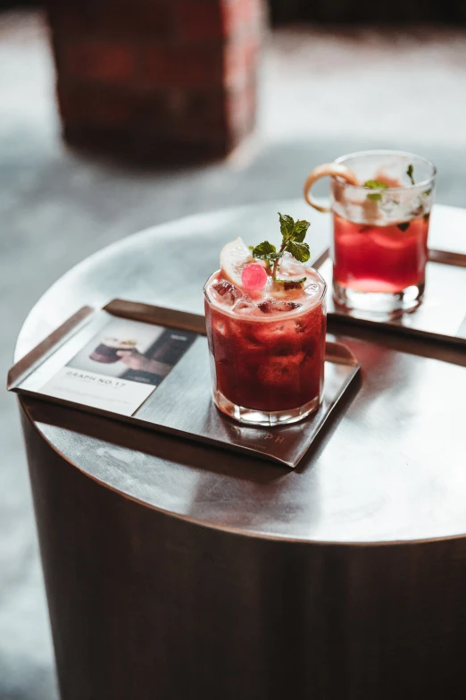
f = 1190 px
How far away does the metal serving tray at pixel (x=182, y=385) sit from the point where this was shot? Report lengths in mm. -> 807
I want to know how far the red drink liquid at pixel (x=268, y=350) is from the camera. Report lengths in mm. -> 741
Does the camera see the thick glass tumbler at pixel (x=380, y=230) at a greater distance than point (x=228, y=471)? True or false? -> True
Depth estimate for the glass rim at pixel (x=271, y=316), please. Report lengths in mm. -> 731
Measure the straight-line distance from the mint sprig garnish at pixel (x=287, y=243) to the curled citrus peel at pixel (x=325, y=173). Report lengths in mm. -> 121
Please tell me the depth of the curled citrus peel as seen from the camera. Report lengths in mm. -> 858
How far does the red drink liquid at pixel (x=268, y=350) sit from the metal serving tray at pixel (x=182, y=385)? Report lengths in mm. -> 90
